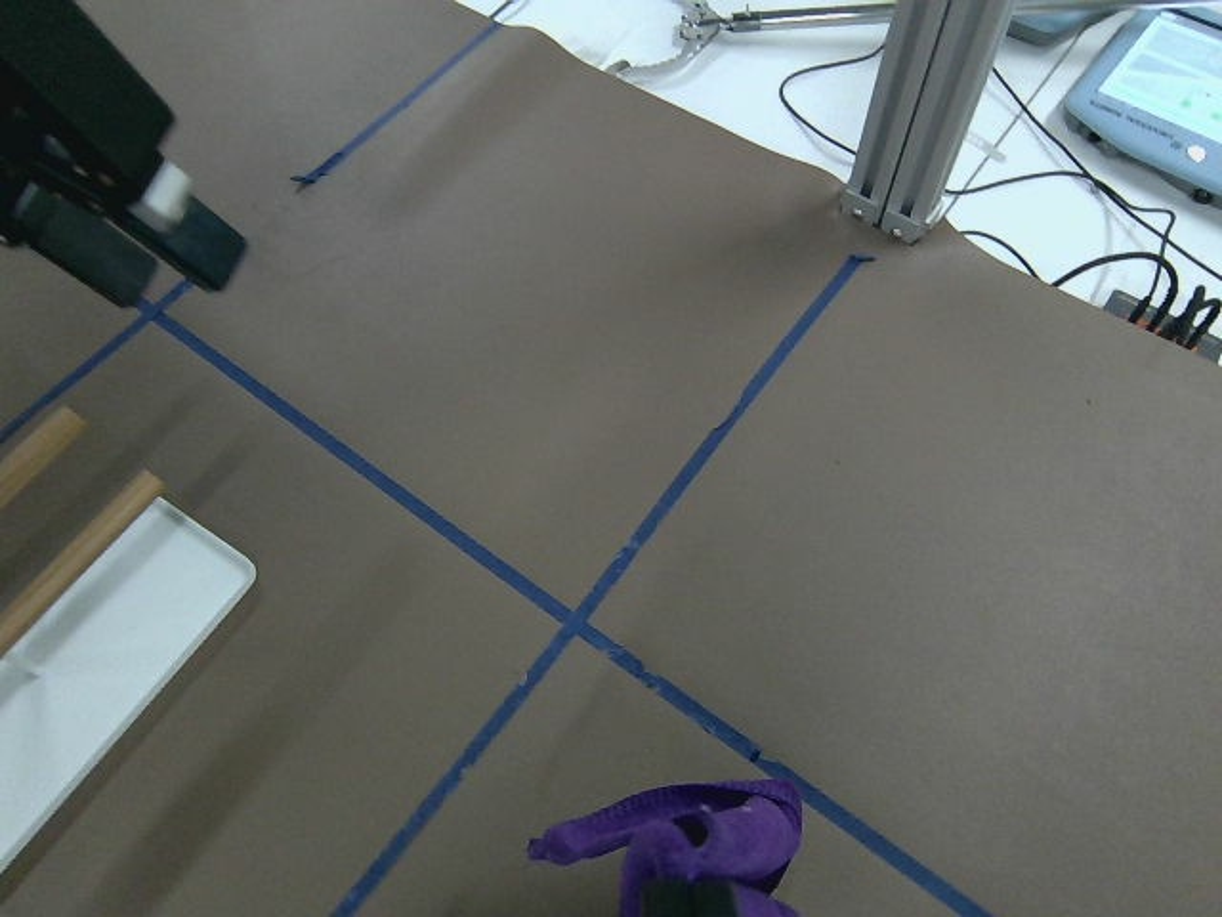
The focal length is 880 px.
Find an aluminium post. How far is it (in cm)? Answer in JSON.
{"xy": [917, 115], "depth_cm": 57.0}
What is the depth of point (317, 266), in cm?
67.7
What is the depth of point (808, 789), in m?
0.480
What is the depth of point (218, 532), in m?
0.571
